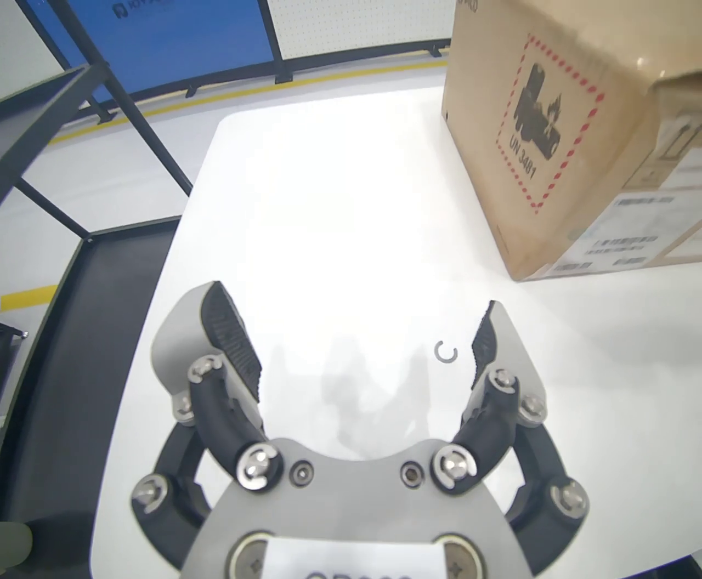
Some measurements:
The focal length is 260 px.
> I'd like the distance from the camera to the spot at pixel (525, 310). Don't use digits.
twenty-two centimetres
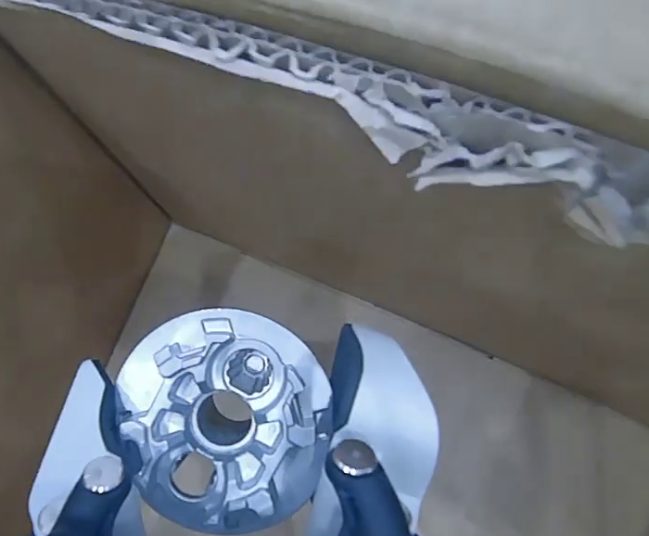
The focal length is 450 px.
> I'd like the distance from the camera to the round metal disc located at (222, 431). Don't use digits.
ten centimetres
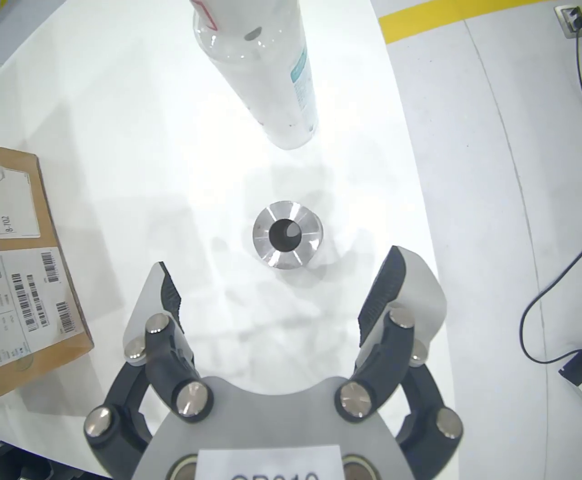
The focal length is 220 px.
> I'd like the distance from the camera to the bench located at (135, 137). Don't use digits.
twenty centimetres
